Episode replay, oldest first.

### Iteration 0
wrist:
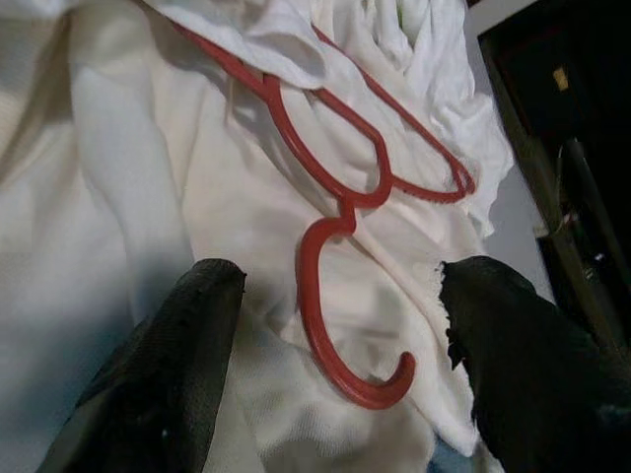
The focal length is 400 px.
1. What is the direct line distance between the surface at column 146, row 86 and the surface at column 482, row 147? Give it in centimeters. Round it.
Approximately 35 centimetres.

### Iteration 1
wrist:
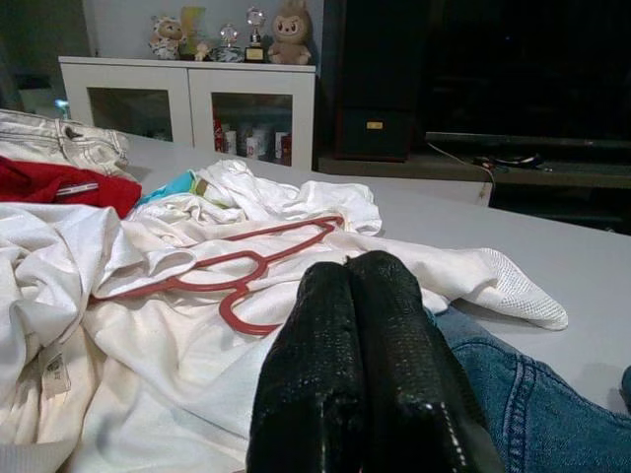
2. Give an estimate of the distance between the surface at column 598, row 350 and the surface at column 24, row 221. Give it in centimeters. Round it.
Approximately 46 centimetres.
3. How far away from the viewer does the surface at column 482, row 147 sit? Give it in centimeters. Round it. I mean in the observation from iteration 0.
Approximately 40 centimetres.
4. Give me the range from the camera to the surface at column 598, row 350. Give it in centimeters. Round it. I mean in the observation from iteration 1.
Approximately 31 centimetres.
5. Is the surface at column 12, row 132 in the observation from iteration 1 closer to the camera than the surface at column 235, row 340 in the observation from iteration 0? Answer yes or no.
No.
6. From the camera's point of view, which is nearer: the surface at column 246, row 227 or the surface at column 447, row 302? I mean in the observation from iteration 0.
The surface at column 447, row 302.
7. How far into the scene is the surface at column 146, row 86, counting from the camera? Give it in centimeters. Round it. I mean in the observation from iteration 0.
Approximately 13 centimetres.
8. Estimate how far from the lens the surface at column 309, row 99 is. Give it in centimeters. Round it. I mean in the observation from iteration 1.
Approximately 124 centimetres.
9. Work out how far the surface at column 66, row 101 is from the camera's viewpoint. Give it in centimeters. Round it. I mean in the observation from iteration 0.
Approximately 12 centimetres.
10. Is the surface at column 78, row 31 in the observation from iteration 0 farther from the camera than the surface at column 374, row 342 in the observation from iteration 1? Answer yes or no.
Yes.
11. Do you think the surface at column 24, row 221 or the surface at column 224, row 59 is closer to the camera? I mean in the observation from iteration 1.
The surface at column 24, row 221.
